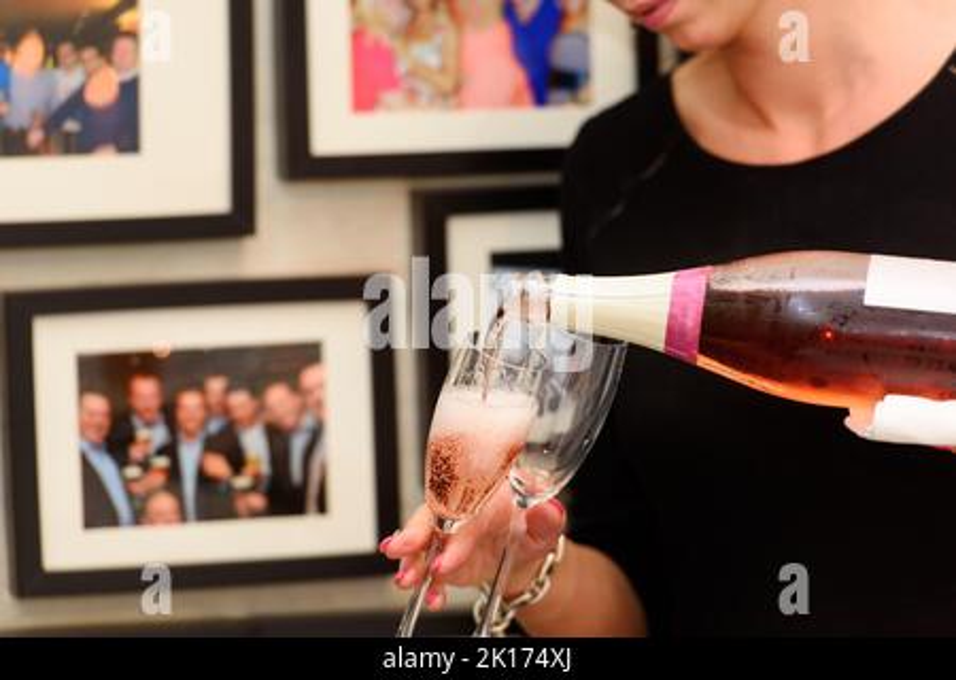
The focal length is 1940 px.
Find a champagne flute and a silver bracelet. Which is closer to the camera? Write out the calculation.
Champagne flute: at (474, 440), depth ≈ 108.4 cm
Silver bracelet: at (523, 598), depth ≈ 126.3 cm
Comparison: 108.4 < 126.3
Answer: champagne flute
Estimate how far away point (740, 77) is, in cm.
126.6
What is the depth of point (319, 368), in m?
1.413
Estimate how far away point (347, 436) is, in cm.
142.0
